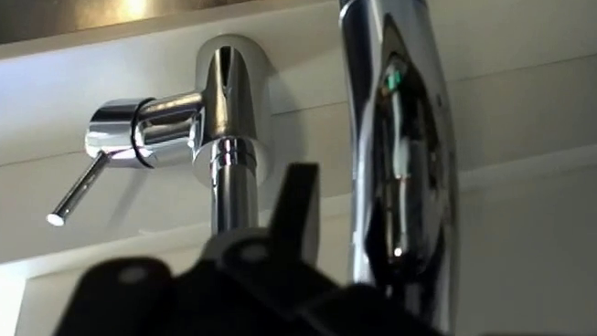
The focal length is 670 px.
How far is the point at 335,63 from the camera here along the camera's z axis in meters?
0.526

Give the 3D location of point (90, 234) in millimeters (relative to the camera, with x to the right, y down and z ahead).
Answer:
(-149, 47, 509)

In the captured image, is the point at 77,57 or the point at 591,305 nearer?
the point at 591,305

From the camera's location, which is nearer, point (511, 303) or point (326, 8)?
point (511, 303)

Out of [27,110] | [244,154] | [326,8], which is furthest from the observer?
[27,110]

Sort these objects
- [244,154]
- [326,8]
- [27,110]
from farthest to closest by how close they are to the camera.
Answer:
[27,110]
[326,8]
[244,154]

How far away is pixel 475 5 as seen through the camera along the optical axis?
0.503m

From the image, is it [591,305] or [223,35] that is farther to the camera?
[223,35]

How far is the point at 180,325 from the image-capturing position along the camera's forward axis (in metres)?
0.115

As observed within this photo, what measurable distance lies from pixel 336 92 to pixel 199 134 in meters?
0.139

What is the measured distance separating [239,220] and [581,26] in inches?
13.02

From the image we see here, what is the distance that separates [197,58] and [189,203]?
10.8 cm

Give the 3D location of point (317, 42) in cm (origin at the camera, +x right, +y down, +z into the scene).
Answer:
(1.5, -9.7, 51.2)

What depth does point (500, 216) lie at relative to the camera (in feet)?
1.605

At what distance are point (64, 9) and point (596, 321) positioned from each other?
461 millimetres

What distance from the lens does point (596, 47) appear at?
54.4 centimetres

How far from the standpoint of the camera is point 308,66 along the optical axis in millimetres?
524

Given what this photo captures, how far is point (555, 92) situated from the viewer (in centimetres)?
53.1

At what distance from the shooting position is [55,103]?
528 millimetres

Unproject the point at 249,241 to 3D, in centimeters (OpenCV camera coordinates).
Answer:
(-0.8, 1.3, 12.0)

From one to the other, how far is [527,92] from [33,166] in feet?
1.327

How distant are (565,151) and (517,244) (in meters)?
0.084

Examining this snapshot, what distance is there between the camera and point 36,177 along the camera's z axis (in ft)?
1.820
